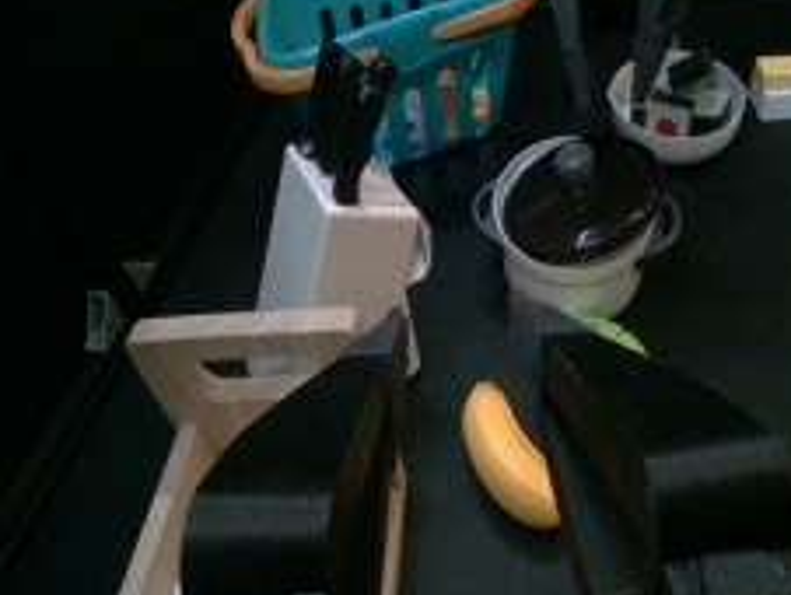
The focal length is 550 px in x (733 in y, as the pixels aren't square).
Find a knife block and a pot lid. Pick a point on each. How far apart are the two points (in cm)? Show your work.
Knife block: at (365, 257), depth ≈ 30.3 cm
Pot lid: at (579, 201), depth ≈ 34.2 cm
Gap across the image ≈ 12.9 cm
Depth gap = 34.2 - 30.3 = 3.9 cm
Distance = √(gap across the image² + depth gap²) = √(12.9² + 3.9²) = 13.5 cm
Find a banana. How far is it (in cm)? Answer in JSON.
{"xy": [505, 460], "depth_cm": 29.5}
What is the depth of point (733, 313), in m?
0.358
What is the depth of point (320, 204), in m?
0.291
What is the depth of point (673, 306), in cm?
36.7
